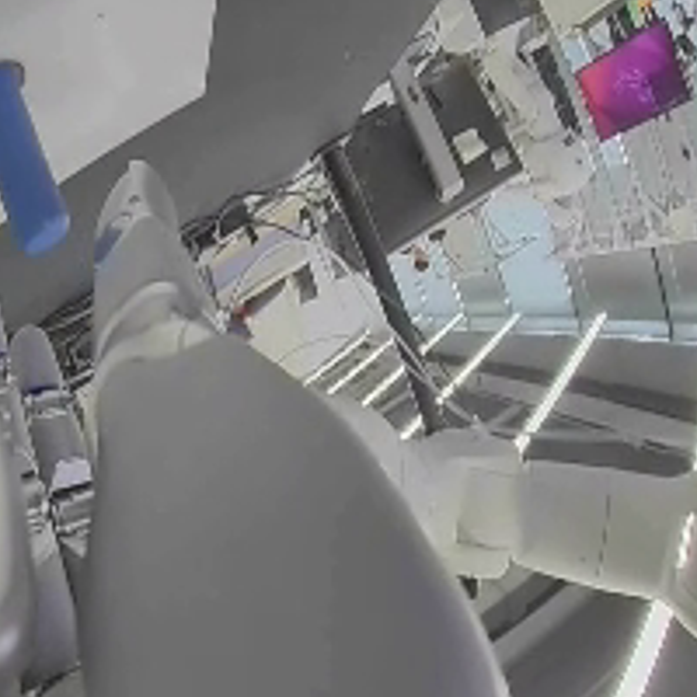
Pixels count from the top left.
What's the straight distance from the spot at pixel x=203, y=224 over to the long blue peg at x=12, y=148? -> 45.0 centimetres
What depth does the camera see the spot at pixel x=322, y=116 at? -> 42.2 centimetres
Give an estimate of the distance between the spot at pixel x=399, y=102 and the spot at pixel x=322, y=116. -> 93.7 centimetres
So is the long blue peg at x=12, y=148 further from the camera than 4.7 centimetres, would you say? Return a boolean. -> true
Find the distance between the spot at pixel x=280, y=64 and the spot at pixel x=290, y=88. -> 5.3 centimetres
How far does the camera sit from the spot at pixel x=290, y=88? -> 30.9 centimetres
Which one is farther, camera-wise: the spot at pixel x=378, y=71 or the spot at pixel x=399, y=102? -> the spot at pixel x=399, y=102
